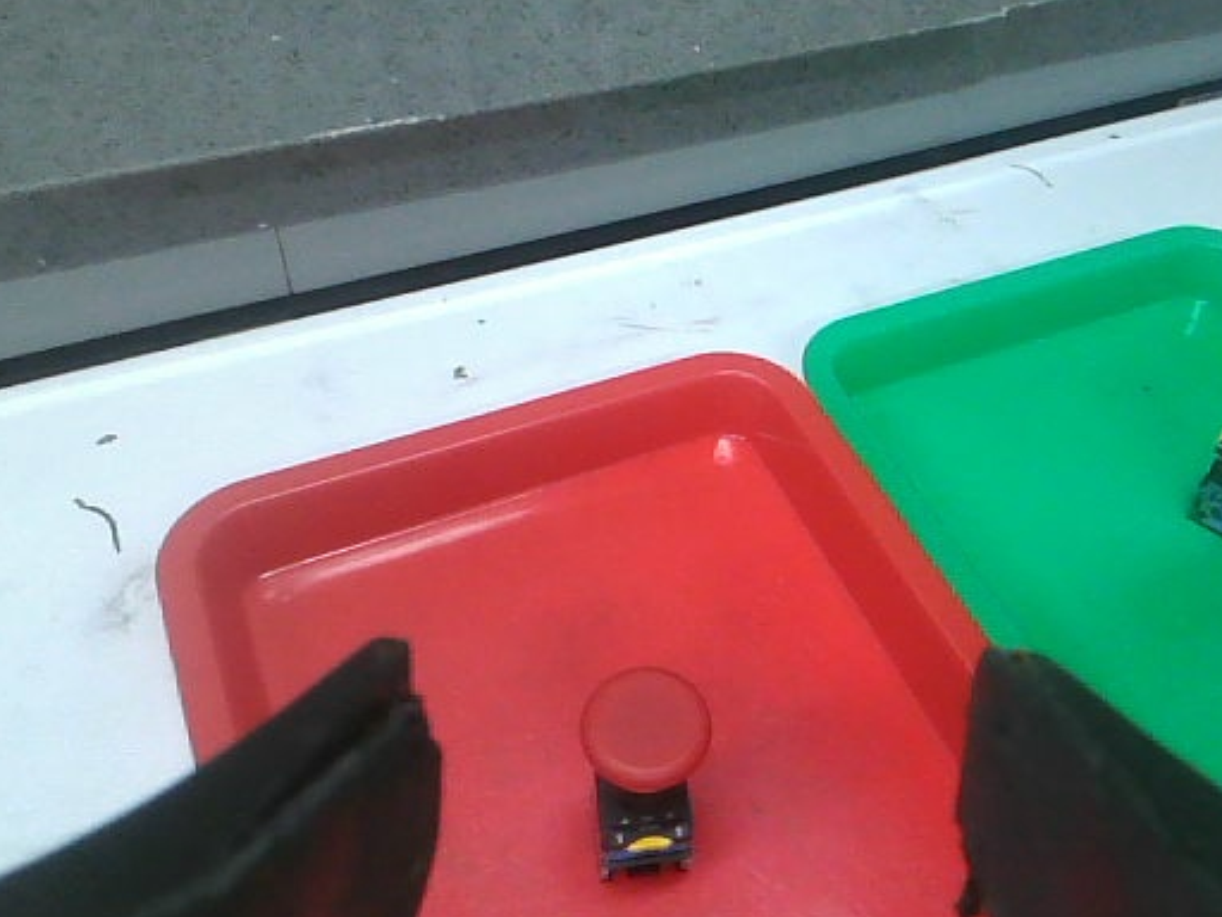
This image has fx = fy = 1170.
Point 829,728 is zero centimetres above the table.
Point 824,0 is nine centimetres above the table.
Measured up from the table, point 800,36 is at nine centimetres.
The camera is thirty-eight centimetres above the table.
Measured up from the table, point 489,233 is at two centimetres.
